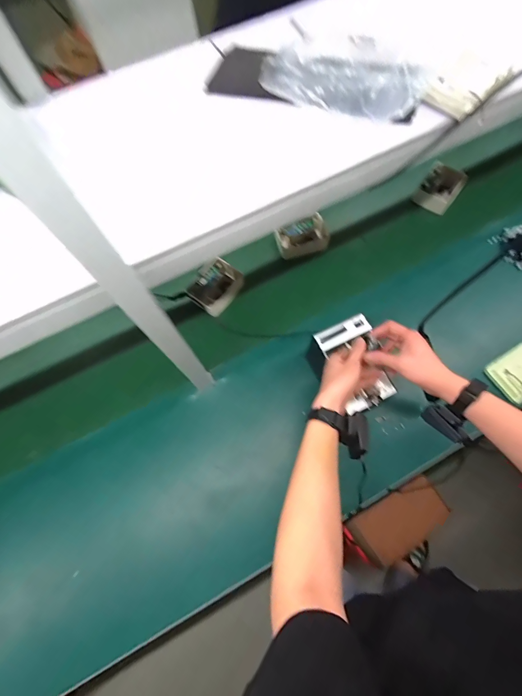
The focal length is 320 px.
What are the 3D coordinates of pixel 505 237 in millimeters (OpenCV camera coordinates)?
(705, -319, 922)

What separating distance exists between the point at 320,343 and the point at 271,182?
0.33m

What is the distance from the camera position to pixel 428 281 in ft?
3.13

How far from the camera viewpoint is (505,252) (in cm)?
90.0

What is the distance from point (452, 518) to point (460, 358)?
0.47 metres

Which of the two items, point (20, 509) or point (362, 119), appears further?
point (20, 509)

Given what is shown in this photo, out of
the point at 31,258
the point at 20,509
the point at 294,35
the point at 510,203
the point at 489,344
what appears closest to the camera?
the point at 31,258

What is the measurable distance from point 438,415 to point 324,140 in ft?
1.58

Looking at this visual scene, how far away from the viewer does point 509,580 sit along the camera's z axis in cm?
83.0

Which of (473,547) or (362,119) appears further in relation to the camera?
(473,547)

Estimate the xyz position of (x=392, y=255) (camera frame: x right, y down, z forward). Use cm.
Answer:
(40.2, -28.4, 98.1)

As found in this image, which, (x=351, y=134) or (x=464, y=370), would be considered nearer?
(x=351, y=134)

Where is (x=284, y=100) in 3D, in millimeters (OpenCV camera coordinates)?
(36, -374, 484)

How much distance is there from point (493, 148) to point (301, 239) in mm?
939

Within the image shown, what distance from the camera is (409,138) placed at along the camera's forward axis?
1.585ft

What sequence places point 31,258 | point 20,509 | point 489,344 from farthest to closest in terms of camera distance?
1. point 489,344
2. point 20,509
3. point 31,258

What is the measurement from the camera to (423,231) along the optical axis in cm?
98.1

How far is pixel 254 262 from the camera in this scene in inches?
36.97

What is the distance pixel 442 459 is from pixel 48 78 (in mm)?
2763

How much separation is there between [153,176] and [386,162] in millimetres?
418

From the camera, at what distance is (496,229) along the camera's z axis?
3.179 ft

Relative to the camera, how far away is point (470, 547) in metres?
0.88

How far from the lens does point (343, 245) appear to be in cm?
97.0
